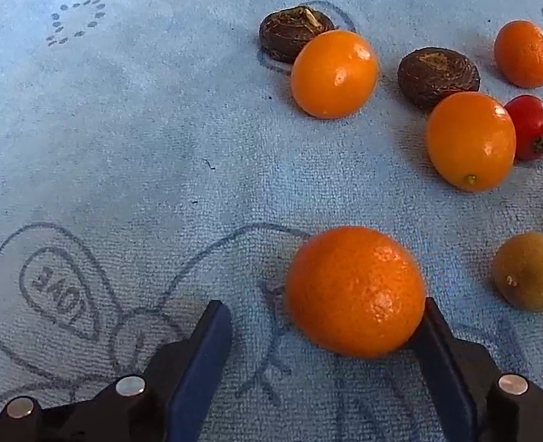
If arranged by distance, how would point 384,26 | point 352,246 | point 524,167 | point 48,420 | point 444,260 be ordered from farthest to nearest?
1. point 384,26
2. point 524,167
3. point 444,260
4. point 352,246
5. point 48,420

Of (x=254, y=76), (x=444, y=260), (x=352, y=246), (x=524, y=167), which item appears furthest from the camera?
(x=254, y=76)

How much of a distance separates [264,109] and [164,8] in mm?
144

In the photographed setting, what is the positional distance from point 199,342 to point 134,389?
0.075ft

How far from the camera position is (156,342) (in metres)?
0.124

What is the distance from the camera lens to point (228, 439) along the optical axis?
0.340 ft

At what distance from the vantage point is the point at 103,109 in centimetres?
19.5

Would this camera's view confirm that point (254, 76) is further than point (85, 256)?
Yes

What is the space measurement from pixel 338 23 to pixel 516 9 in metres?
0.143

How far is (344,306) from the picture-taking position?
9.8 centimetres

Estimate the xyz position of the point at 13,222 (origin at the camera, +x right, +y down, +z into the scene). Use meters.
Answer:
(-0.121, 0.002, 0.158)

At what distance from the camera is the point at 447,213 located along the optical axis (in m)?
0.141

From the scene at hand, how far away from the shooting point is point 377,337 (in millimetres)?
97

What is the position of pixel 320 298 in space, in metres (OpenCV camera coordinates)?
(0.012, 0.020, 0.101)

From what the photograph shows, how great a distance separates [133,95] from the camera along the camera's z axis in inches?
7.83

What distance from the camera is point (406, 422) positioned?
0.331 ft

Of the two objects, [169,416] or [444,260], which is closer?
[169,416]

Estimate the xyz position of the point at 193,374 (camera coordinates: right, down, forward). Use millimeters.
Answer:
(-19, 35, 86)

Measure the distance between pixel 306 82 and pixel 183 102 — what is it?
66 millimetres

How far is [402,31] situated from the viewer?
0.212 metres

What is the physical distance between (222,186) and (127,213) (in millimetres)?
41

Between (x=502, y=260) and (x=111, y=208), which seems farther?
(x=111, y=208)

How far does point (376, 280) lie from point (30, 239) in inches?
5.66
